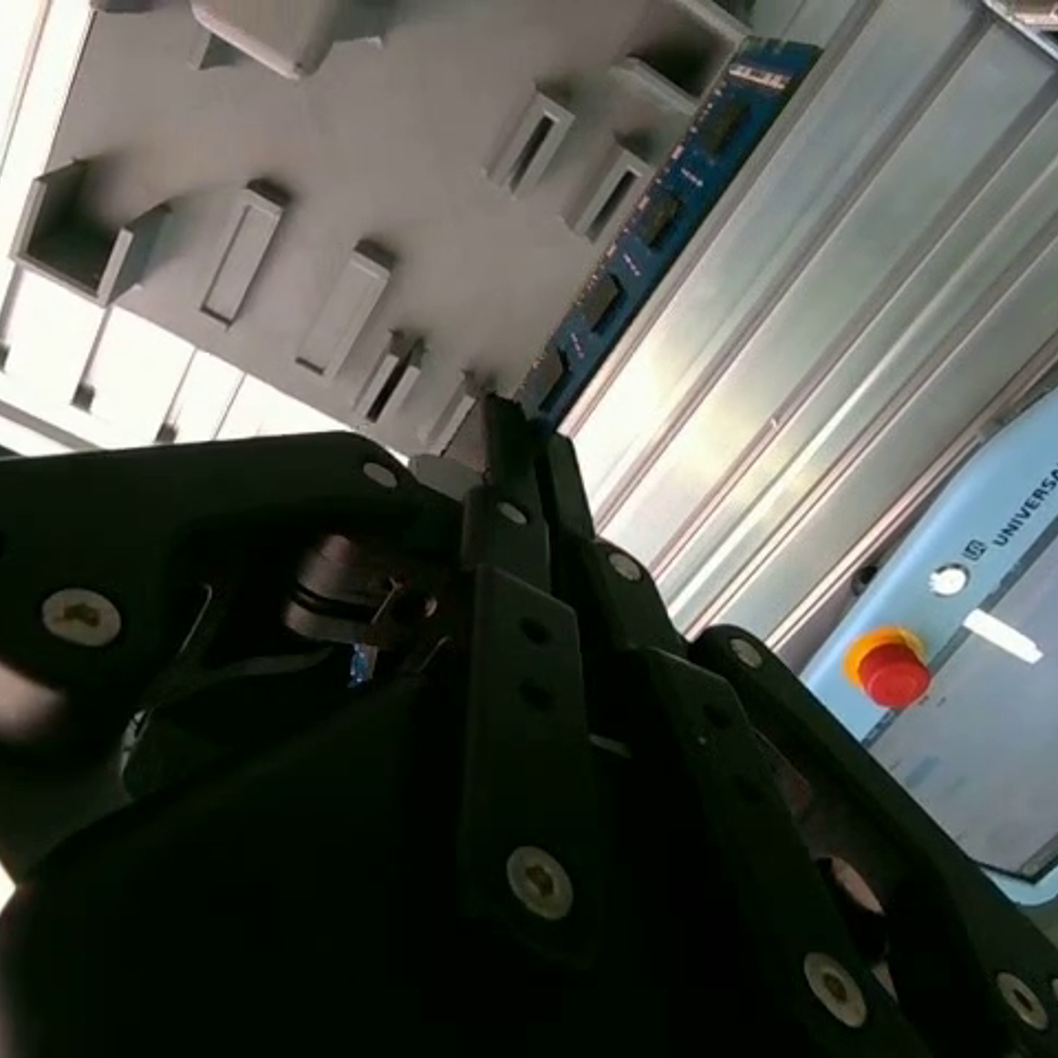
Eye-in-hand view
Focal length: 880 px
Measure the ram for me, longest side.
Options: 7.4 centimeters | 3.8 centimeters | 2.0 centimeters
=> 7.4 centimeters
